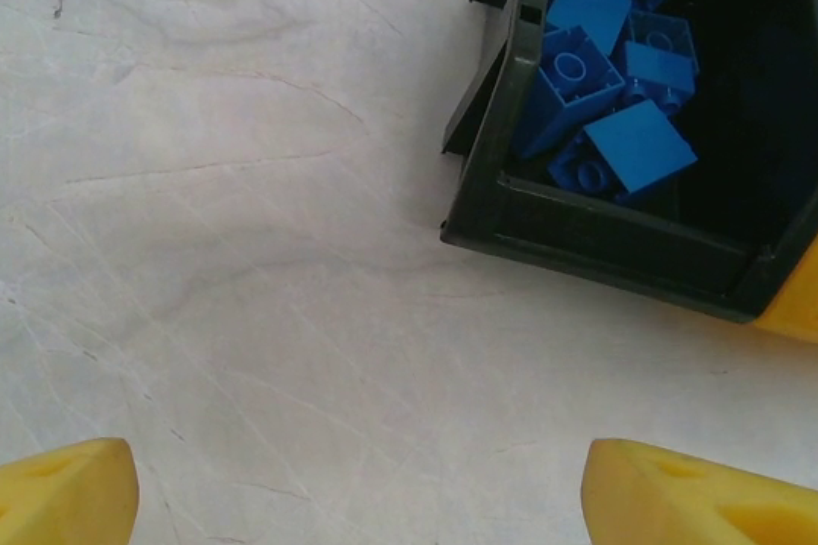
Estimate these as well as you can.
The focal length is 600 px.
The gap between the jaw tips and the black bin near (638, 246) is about 0.151 m.
